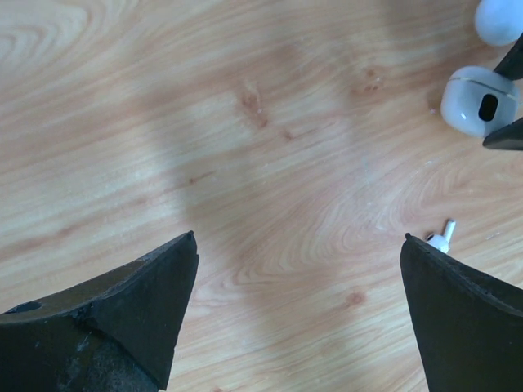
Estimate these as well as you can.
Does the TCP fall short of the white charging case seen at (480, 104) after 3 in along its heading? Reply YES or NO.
YES.
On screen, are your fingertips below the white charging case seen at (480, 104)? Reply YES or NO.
YES.
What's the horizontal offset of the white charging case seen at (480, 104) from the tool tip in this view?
12.2 cm to the right.
